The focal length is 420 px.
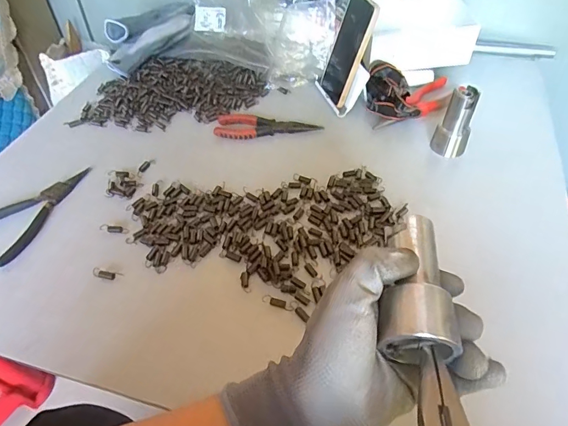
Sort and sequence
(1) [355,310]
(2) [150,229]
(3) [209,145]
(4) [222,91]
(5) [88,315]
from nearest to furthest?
(1) [355,310] → (5) [88,315] → (2) [150,229] → (3) [209,145] → (4) [222,91]

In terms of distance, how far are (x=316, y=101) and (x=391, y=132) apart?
13.5 centimetres

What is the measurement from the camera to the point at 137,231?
51.8cm

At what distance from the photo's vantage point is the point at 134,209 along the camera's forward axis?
53.7cm

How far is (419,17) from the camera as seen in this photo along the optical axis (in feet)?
2.340

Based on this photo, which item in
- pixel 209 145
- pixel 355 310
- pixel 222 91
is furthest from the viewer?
pixel 222 91

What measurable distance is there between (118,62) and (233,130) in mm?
277

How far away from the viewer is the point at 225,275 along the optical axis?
0.472m

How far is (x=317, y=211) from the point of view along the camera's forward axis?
0.531 meters

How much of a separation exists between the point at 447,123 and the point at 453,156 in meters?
0.052

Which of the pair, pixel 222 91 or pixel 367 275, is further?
pixel 222 91

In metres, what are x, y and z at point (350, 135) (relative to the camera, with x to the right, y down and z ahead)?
(0.100, -0.117, 0.630)

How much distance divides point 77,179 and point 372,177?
40.4cm

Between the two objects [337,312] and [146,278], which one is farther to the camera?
[146,278]

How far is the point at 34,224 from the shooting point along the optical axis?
1.702 ft

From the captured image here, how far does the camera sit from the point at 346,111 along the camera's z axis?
0.661 m

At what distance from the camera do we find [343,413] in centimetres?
23.5

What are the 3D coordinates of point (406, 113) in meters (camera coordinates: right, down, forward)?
(0.185, -0.149, 0.627)

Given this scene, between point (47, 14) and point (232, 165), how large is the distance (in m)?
0.662

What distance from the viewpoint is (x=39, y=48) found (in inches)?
36.52

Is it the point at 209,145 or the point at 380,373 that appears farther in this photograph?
the point at 209,145

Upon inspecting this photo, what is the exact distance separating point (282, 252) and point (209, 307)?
0.344 ft

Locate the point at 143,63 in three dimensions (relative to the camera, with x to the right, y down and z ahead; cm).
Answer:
(-24.5, -26.0, 72.5)
